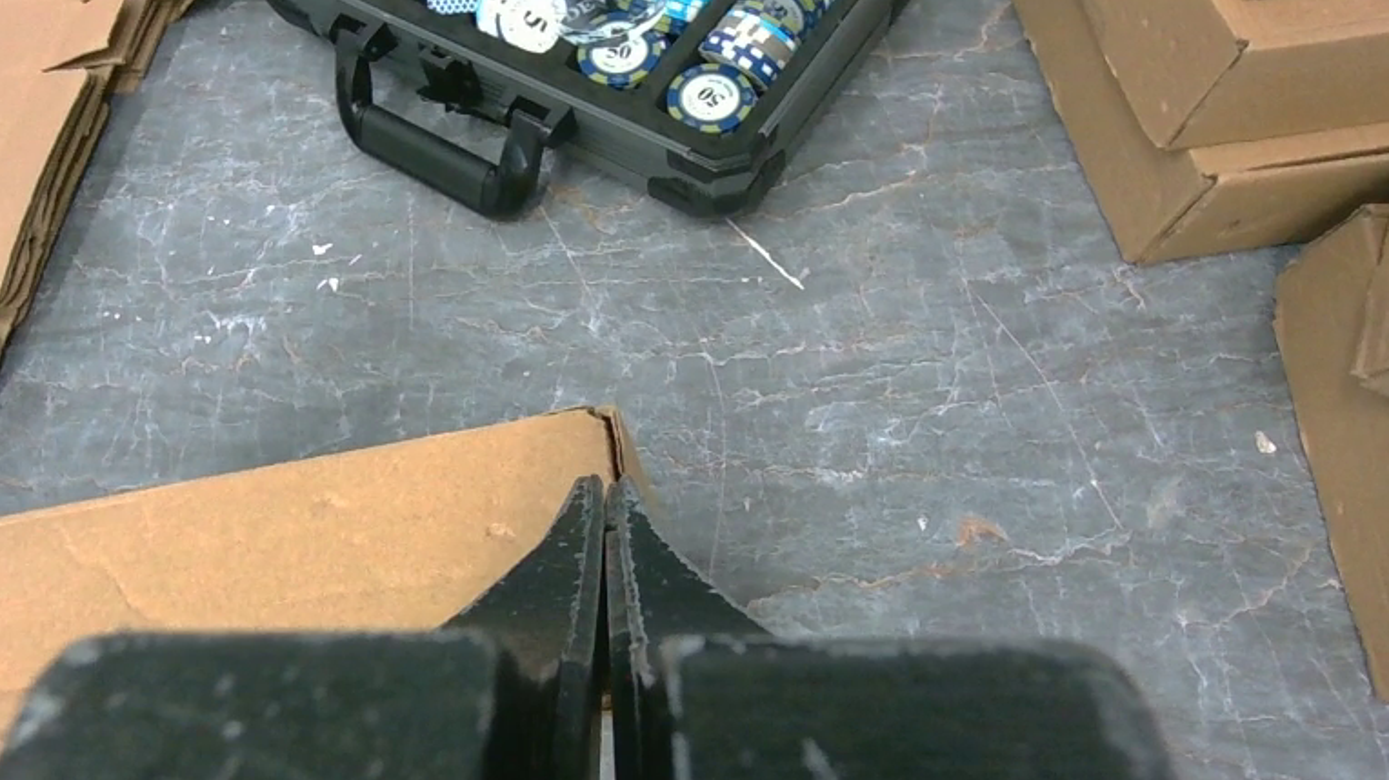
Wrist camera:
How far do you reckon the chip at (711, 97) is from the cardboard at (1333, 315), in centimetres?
26.8
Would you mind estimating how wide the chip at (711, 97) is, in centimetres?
3.8
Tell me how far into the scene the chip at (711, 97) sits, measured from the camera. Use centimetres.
36.2
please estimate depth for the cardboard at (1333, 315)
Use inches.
12.2
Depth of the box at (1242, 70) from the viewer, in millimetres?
271
